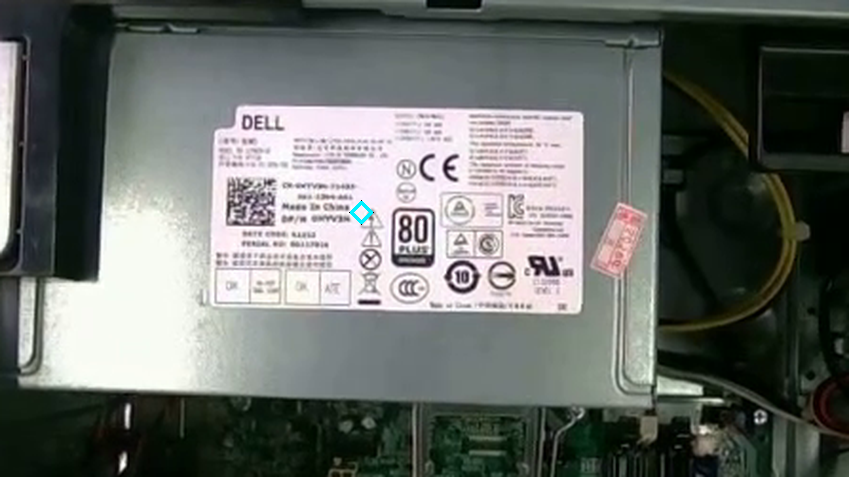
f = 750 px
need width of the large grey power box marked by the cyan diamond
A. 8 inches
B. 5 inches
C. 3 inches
C

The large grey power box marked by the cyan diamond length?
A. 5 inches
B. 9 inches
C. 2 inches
A

